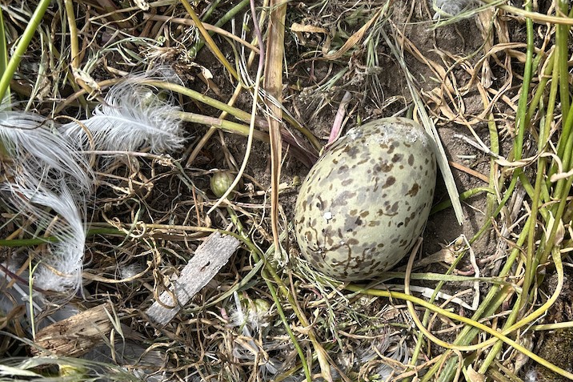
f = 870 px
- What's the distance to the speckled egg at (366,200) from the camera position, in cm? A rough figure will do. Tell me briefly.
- The camera is separated from the speckled egg at (366,200) by 35 centimeters.
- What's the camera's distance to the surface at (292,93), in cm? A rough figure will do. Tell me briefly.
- Seen from the camera, the surface at (292,93) lies at a depth of 38 centimeters.
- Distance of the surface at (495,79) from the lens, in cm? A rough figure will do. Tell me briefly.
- The distance between the lens and the surface at (495,79) is 38 centimeters.
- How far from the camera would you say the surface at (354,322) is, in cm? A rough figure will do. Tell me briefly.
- The distance between the lens and the surface at (354,322) is 38 centimeters.
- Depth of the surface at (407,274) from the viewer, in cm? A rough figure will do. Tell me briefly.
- The surface at (407,274) appears at a camera distance of 38 centimeters.
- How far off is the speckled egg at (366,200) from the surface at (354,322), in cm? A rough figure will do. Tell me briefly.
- As the crow flies, the surface at (354,322) to the speckled egg at (366,200) is 6 centimeters.
